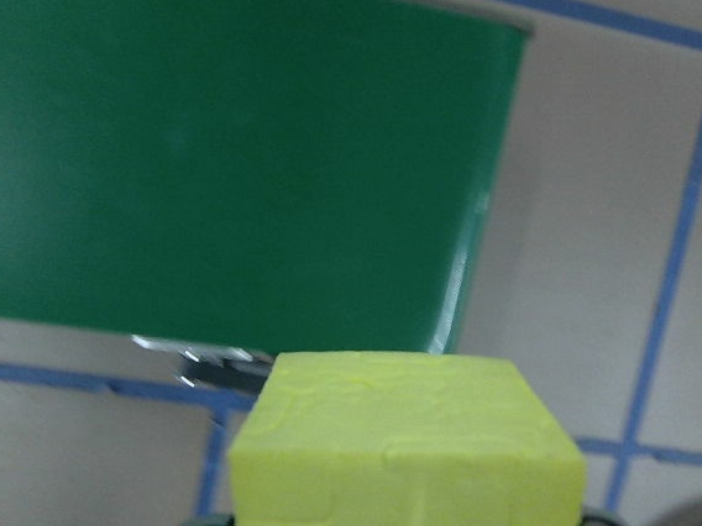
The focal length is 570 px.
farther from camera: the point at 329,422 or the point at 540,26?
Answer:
The point at 540,26
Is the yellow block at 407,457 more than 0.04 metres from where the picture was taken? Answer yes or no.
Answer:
Yes
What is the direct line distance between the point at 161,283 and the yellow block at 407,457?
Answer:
Roughly 0.16 metres
